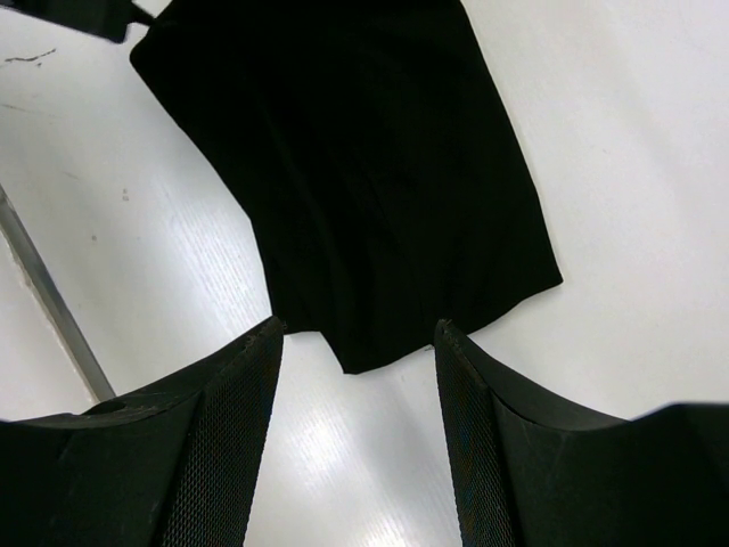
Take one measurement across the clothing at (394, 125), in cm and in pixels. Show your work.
Real size ≈ 18.3 cm
Endpoints: (245, 210), (488, 73)
Apparent size = √((488 - 245)² + (210 - 73)²) = 279 px
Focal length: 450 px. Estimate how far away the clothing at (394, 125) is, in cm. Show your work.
Distance from the camera = focal length × real size / apparent size = 450 × 18.3 / 279 = 29.5 cm
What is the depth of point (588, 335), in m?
0.291
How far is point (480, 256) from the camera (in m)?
0.289
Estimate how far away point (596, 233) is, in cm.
28.8
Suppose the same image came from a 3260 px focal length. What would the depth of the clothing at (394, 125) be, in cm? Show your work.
Distance from the camera = focal length × real size / apparent size = 3260 × 18.3 / 279 = 213.8 cm
